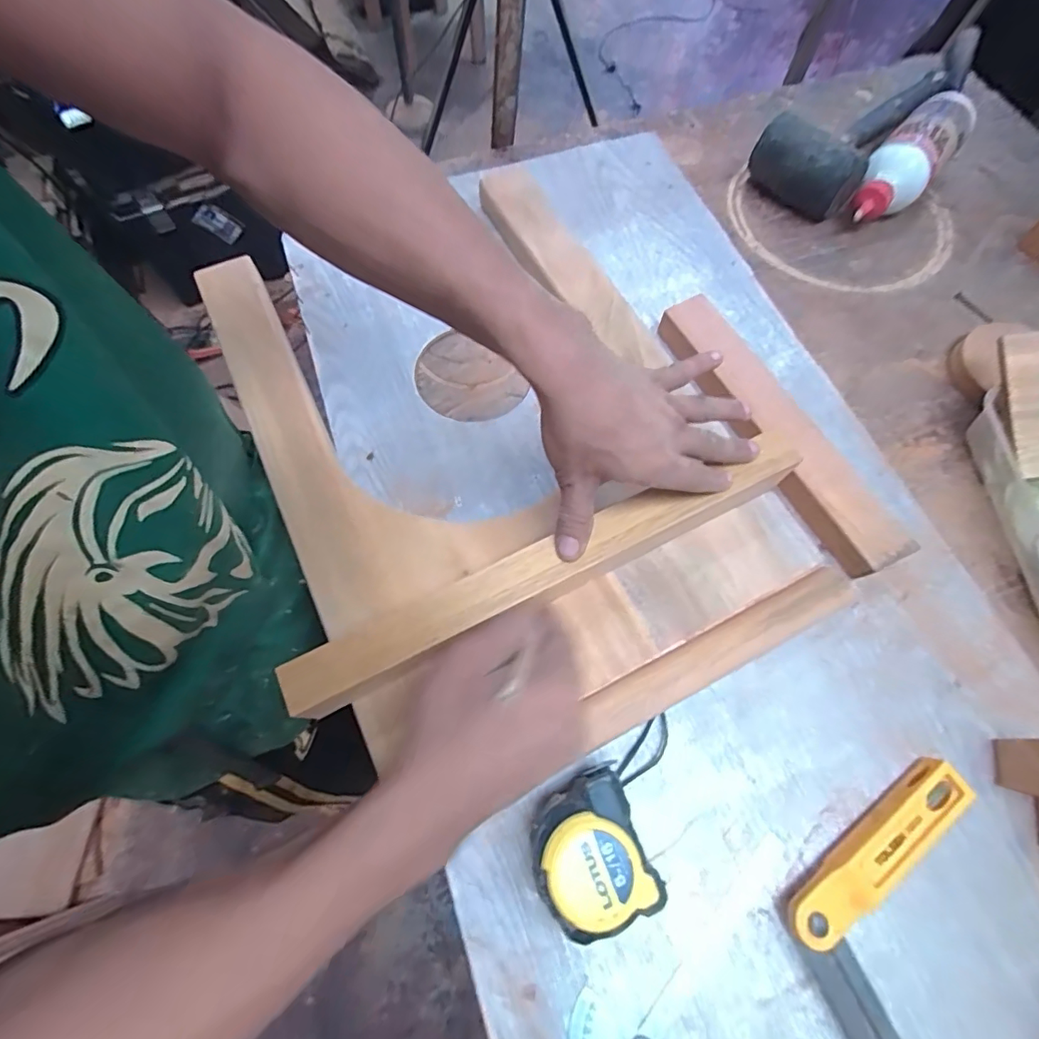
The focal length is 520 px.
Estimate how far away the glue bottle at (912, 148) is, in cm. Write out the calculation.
Edges: (969, 98), (852, 221)
Real size ≈ 19.8 cm
Apparent size = √((969 − 852)² + (221 − 98)²) = 170 px
Depth = focal length × real size ÷ apparent size = 520 × 19.8 ÷ 170 = 60.6 cm
